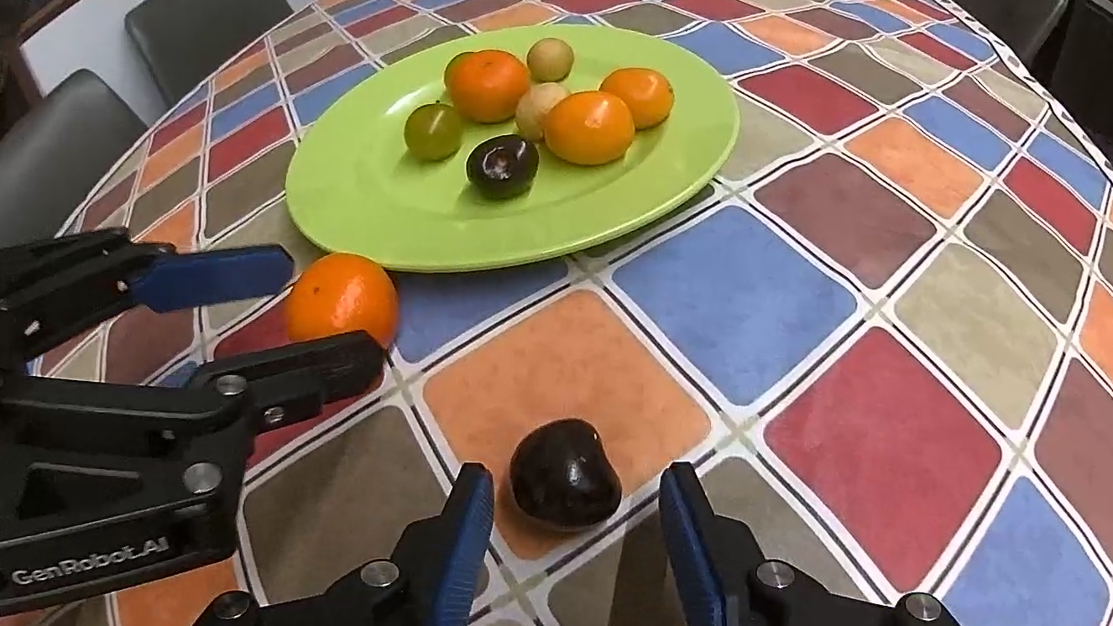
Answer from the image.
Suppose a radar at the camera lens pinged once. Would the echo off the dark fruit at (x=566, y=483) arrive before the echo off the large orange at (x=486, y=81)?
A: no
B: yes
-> B: yes
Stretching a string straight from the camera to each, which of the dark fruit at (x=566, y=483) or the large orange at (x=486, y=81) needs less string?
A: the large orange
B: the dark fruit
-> B: the dark fruit
